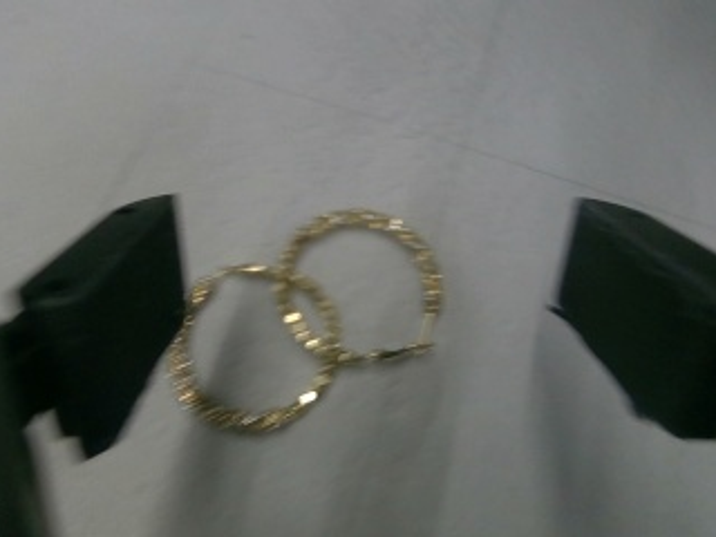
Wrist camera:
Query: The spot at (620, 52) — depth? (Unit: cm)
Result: 17.1 cm
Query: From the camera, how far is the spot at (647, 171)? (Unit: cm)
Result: 15.4 cm
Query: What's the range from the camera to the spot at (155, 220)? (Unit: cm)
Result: 8.5 cm
